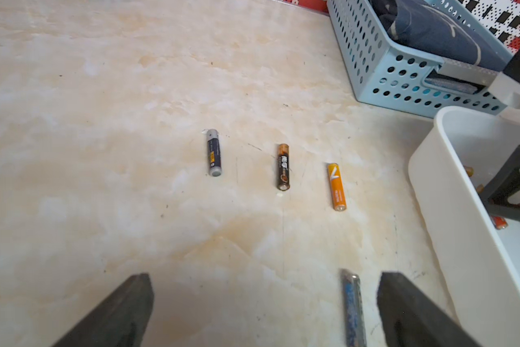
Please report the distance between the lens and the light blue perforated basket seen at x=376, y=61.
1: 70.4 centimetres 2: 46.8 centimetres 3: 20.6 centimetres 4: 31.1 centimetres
4

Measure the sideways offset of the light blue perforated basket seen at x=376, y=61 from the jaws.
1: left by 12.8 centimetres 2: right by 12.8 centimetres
2

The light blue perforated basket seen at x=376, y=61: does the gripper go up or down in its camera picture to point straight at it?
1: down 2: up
2

